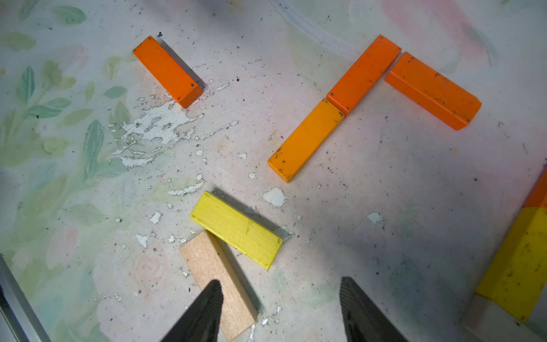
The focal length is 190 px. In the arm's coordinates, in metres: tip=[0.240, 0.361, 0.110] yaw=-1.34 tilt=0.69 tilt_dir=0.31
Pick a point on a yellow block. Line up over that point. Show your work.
Yellow block: at (234, 228)
Where the gripper would land: (283, 255)
Error right in the picture ≈ -0.046 m
Error up in the picture ≈ 0.024 m
Picture right, in the arm's axes = (cos(yaw), sin(yaw)) = (cos(-1.34), sin(-1.34)) = (0.229, -0.973)
Picture up, in the arm's axes = (-sin(yaw), cos(yaw)) = (0.973, 0.229)
Move = error right · picture right + error up · picture up = -0.046 · (0.229, -0.973) + 0.024 · (0.973, 0.229) = (0.013, 0.050) m
Goal = tip + move = (0.240, 0.361) + (0.013, 0.050) = (0.253, 0.411) m
Distance to move = √(0.013² + 0.050²) = 0.052 m
Lined up to begin with (within 0.02 m)? 0.052 ≥ 0.02, so no
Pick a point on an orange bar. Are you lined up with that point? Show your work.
Orange bar: at (377, 58)
Where the gripper would land: (283, 255)
Error right in the picture ≈ 0.098 m
Error up in the picture ≈ 0.187 m
Picture right, in the arm's axes = (cos(yaw), sin(yaw)) = (cos(-1.34), sin(-1.34)) = (0.229, -0.973)
Picture up, in the arm's axes = (-sin(yaw), cos(yaw)) = (0.973, 0.229)
Move = error right · picture right + error up · picture up = 0.098 · (0.229, -0.973) + 0.187 · (0.973, 0.229) = (0.204, -0.053) m
Goal = tip + move = (0.240, 0.361) + (0.204, -0.053) = (0.444, 0.308) m
Distance to move = √(0.204² + (-0.053)²) = 0.211 m
Lined up (within 0.02 m)? 0.211 ≥ 0.02, so no
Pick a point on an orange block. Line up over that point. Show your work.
Orange block: at (179, 84)
Where the gripper would land: (283, 255)
Error right in the picture ≈ -0.115 m
Error up in the picture ≈ 0.168 m
Picture right, in the arm's axes = (cos(yaw), sin(yaw)) = (cos(-1.34), sin(-1.34)) = (0.229, -0.973)
Picture up, in the arm's axes = (-sin(yaw), cos(yaw)) = (0.973, 0.229)
Move = error right · picture right + error up · picture up = -0.115 · (0.229, -0.973) + 0.168 · (0.973, 0.229) = (0.137, 0.150) m
Goal = tip + move = (0.240, 0.361) + (0.137, 0.150) = (0.377, 0.511) m
Distance to move = √(0.137² + 0.150²) = 0.203 m
Lined up to begin with (within 0.02 m)? 0.203 ≥ 0.02, so no
